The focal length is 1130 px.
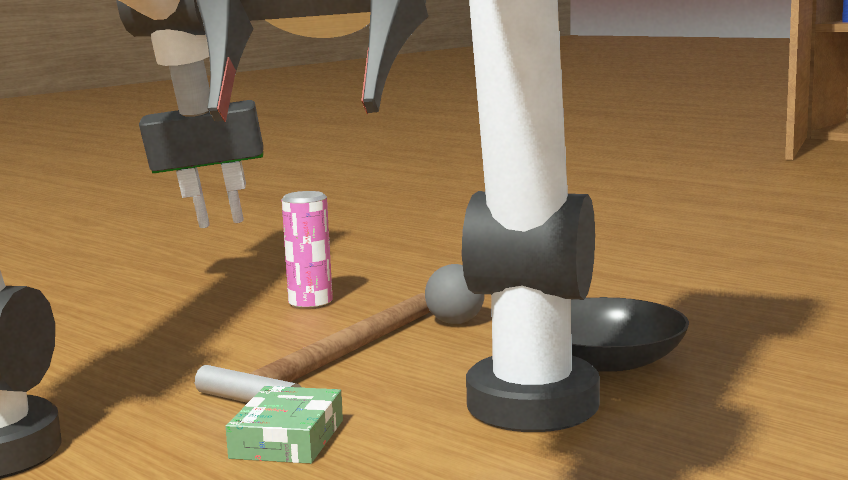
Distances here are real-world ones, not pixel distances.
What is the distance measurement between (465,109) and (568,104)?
0.295m

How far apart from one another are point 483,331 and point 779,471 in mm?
426

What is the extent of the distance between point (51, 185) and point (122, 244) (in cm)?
60.2

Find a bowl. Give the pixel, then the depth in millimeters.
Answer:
(623,330), 1180 millimeters

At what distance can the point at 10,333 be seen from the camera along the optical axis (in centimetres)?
89.9

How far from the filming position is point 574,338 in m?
1.175

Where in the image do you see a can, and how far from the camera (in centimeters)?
(307, 249), 131.9 centimeters

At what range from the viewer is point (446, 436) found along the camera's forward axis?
0.961 meters

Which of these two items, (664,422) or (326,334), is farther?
(326,334)

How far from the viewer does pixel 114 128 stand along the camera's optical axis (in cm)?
305.5

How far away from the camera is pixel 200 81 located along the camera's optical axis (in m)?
1.319

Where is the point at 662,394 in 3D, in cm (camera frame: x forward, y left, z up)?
(103.6, -21.8, -14.2)

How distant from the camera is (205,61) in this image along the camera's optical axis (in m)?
4.585

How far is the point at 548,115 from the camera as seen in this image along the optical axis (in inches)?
35.54

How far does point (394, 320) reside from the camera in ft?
4.037

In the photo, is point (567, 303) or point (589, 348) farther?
point (589, 348)

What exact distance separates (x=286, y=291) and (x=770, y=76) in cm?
275.6

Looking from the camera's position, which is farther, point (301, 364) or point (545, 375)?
point (301, 364)

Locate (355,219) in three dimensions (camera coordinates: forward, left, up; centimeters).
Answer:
(181.8, 11.0, 3.3)
